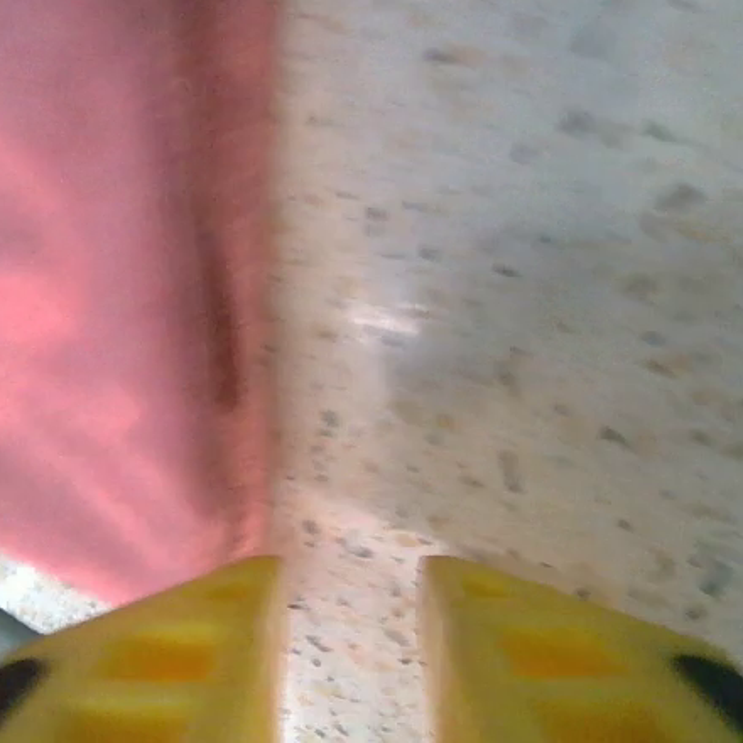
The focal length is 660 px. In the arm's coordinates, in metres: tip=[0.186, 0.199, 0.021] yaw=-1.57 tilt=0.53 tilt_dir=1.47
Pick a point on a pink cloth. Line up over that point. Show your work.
Pink cloth: pixel (34, 108)
Spot straight below the gripper: (392, 539)
Gap right in the picture ≈ -0.065 m
Gap up in the picture ≈ 0.062 m
Picture right, in the arm's axes = (cos(yaw), sin(yaw)) = (cos(-1.57), sin(-1.57)) = (0.001, -1.000)
Picture up, in the arm's axes = (-sin(yaw), cos(yaw)) = (1.000, 0.001)
Move = gap right × picture right + gap up × picture up = -0.065 × (0.001, -1.000) + 0.062 × (1.000, 0.001) = (0.062, 0.065) m
Target = tip + move = (0.186, 0.199) + (0.062, 0.065) = (0.248, 0.264) m
Distance to move = √(0.062² + 0.065²) = 0.090 m
Lined up to begin with (within 0.02 m)? 0.090 ≥ 0.02, so no
